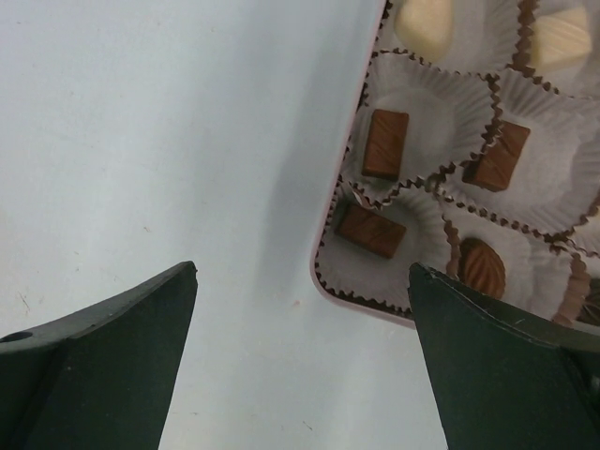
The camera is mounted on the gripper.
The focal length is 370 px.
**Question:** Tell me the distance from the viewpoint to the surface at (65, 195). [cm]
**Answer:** 24.1

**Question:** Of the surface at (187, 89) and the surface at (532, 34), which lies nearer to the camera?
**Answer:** surface at (532, 34)

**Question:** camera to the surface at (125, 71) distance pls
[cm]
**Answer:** 22.8

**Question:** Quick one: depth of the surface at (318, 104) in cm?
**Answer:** 21.4

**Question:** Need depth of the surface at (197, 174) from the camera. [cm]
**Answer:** 22.7

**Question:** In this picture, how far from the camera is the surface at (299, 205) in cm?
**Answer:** 22.0

